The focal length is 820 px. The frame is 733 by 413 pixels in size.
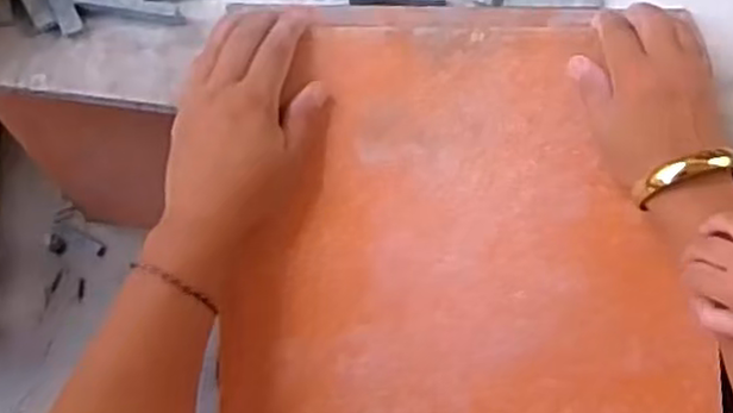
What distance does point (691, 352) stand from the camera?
47.1cm

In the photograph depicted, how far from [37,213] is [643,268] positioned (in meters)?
0.777

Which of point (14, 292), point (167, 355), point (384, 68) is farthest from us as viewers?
point (14, 292)

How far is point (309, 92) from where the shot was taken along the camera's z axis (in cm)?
53.3

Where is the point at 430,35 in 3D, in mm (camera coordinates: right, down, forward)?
(43, -110, 541)

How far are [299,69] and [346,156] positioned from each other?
6.2 centimetres

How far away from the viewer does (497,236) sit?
1.646ft

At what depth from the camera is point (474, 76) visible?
531 mm

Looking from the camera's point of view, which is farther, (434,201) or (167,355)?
(434,201)

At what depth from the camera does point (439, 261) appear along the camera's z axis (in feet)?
1.648

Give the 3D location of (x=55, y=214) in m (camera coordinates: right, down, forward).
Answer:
(-0.361, 0.013, 1.035)

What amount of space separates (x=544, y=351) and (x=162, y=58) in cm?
31.1

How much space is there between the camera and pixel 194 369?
435 millimetres

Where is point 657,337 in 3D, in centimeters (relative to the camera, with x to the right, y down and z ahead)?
(17.7, 7.9, 47.6)

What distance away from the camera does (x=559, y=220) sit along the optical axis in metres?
0.499

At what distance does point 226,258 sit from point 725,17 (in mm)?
369

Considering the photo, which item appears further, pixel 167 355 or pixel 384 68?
pixel 384 68

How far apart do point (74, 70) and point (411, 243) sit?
0.805 feet

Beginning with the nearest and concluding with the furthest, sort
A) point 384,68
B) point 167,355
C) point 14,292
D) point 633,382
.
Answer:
point 167,355 → point 633,382 → point 384,68 → point 14,292

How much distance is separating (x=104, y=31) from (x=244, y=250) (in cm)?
18.2

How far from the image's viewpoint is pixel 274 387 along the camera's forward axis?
0.485 m

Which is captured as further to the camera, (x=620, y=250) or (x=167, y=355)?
(x=620, y=250)

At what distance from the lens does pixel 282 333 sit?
0.493 metres
